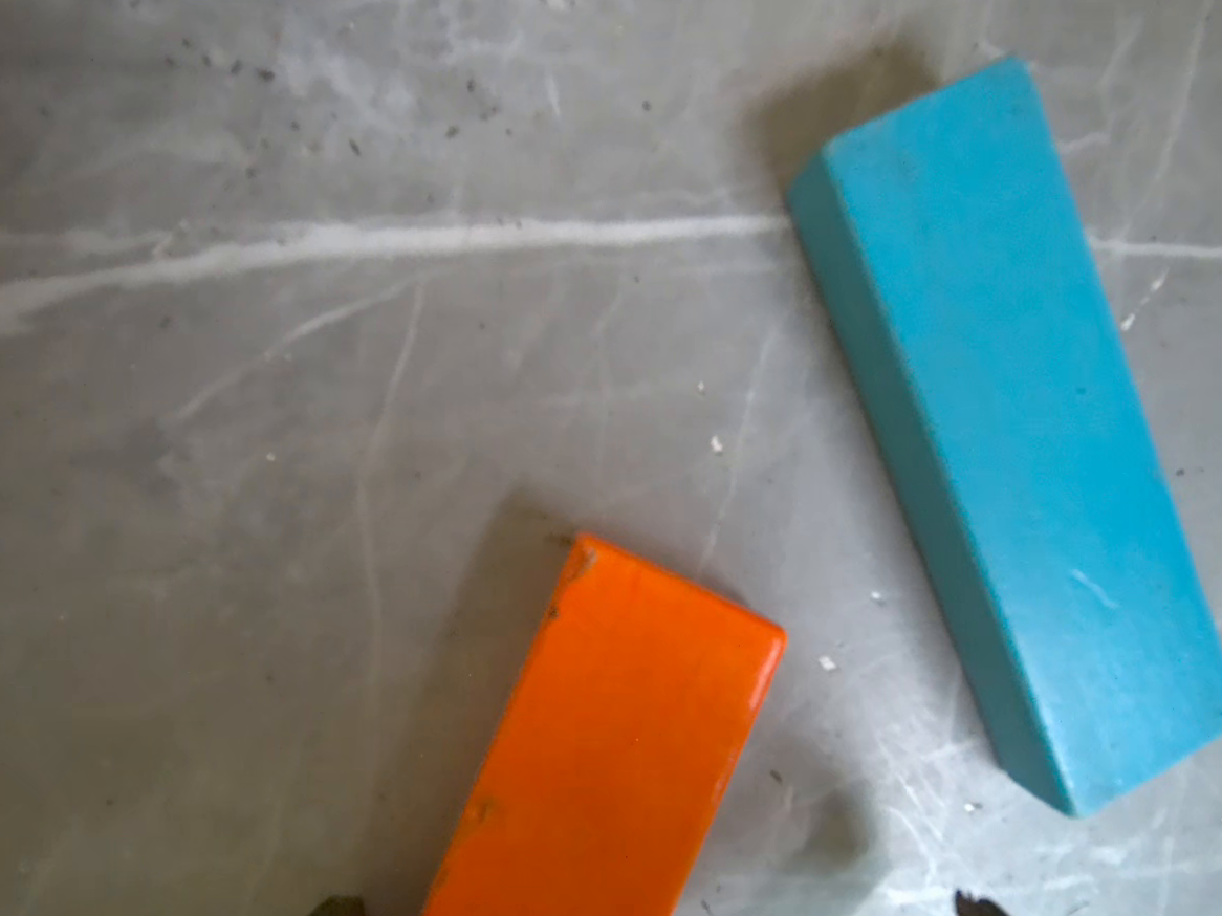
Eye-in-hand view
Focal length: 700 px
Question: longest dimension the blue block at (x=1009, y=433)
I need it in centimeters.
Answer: 8.9 cm

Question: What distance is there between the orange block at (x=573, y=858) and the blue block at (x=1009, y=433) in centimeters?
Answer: 7.5 cm

